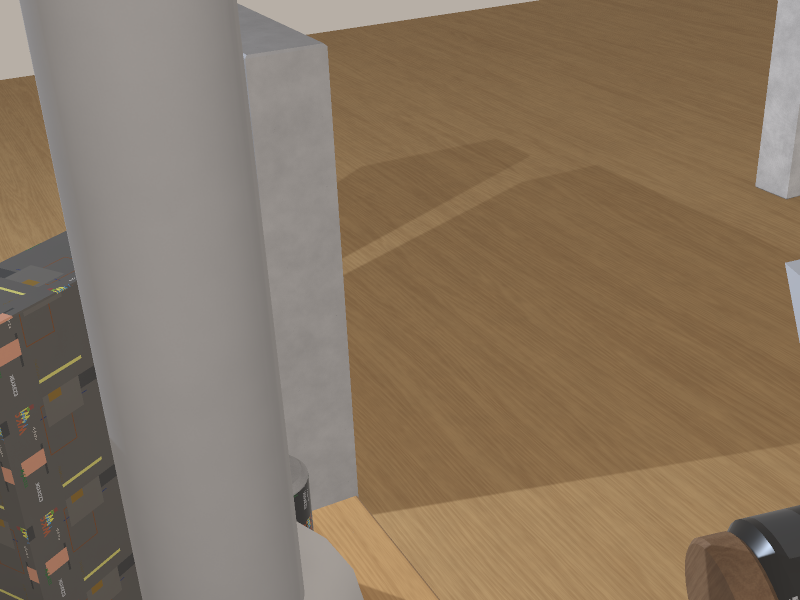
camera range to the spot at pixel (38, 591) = 56.2cm
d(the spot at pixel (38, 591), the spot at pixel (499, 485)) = 139.3cm
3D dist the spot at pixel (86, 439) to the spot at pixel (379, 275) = 214.5cm
